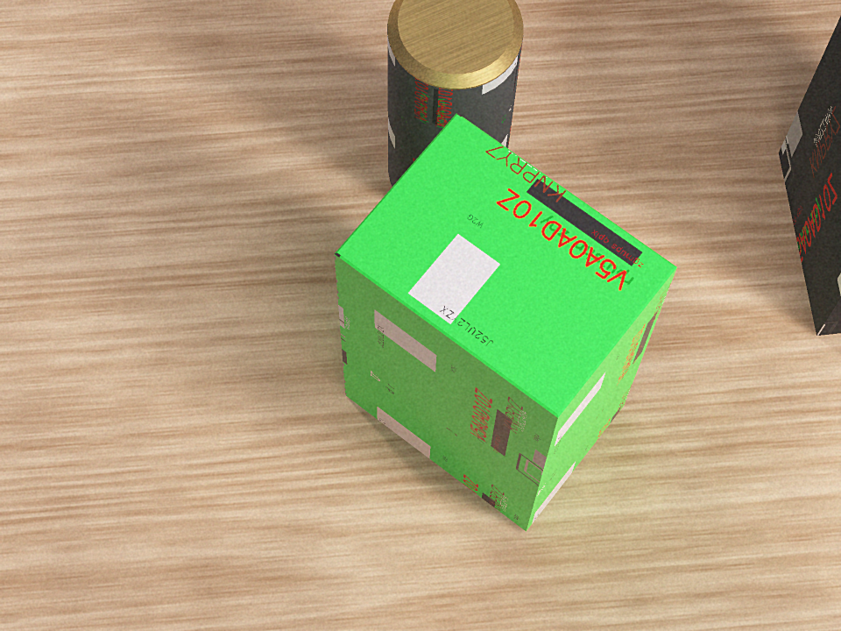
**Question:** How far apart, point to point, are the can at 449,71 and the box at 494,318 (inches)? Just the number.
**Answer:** 4.5

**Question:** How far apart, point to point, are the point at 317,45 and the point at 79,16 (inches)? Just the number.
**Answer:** 4.5

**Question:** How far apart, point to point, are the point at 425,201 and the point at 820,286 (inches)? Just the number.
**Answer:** 8.8

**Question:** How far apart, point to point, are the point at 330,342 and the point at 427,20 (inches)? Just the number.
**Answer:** 6.4

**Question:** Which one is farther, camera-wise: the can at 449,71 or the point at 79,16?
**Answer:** point at 79,16

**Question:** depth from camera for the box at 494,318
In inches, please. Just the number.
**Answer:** 24.6

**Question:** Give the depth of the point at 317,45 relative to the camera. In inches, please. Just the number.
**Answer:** 33.2

